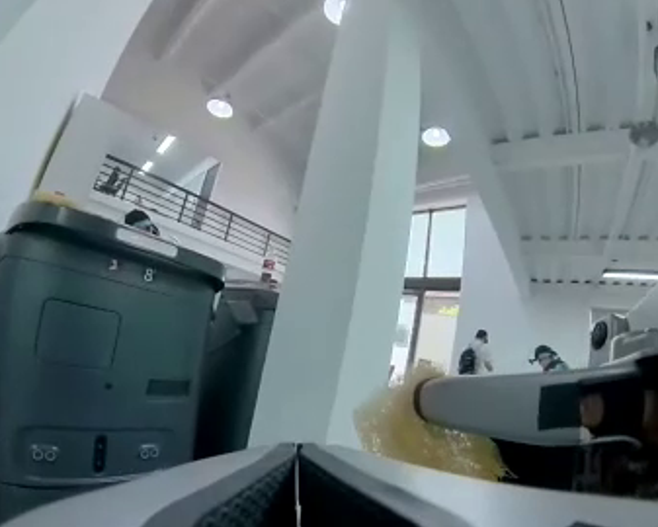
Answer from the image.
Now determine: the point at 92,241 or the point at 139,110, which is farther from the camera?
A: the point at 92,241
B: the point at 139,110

B: the point at 139,110

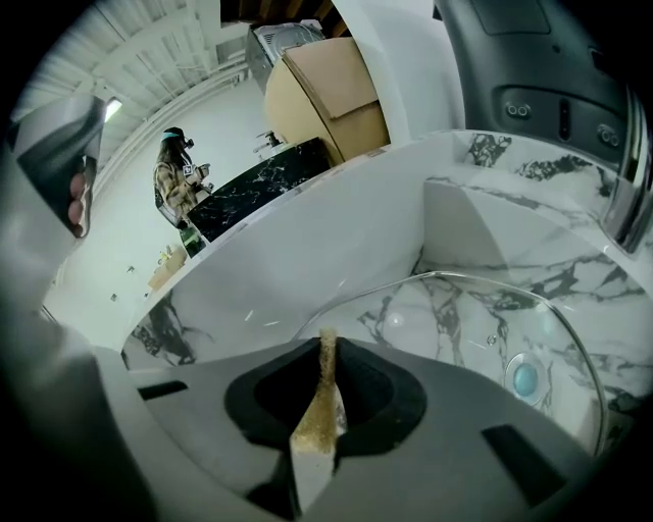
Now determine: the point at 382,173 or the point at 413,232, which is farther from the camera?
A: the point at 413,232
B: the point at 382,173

A: the point at 413,232

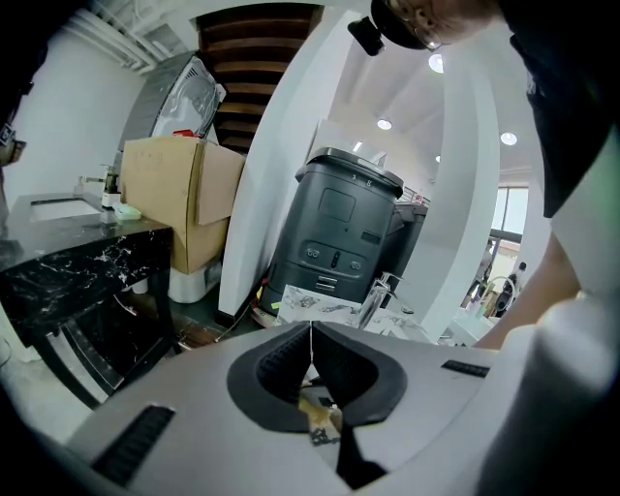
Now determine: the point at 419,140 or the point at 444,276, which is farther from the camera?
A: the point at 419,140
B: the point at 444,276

A: the point at 419,140

